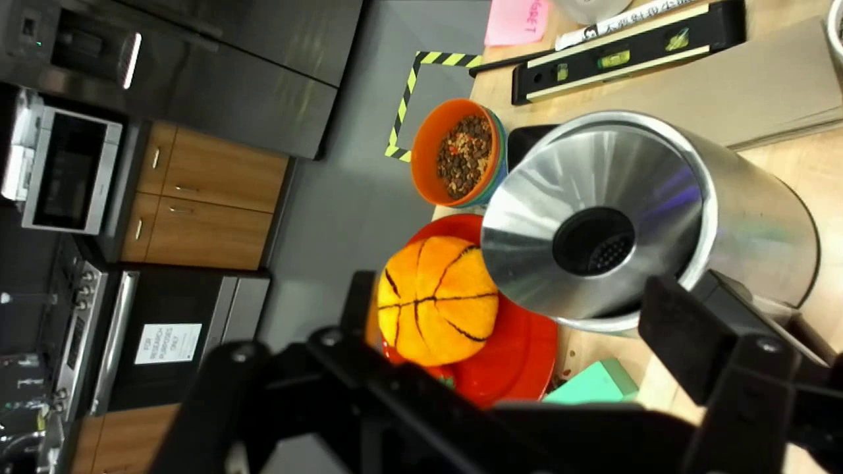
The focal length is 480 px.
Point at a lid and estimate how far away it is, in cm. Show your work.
Position in the image: (593, 218)
Edges: (524, 306), (665, 140)
Apparent size = sqrt((665 - 524)**2 + (306 - 140)**2) = 218 px
Actual size ~ 10.5 cm
Distance from the camera = focal length * actual size / apparent size = 480 * 10.5 / 218 = 23.1 cm
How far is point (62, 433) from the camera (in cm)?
226.3
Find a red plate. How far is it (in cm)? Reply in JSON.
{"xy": [504, 374], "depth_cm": 53.0}
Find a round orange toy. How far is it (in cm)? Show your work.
Position in the image: (437, 290)
Edges: (438, 236), (438, 365)
Apparent size = 365 - 236 = 129 px
Actual size ~ 13.8 cm
Distance from the camera = focal length * actual size / apparent size = 480 * 13.8 / 129 = 51.3 cm
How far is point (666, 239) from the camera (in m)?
0.223
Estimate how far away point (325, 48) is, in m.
2.372
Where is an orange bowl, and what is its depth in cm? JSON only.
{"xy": [455, 109], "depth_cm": 55.2}
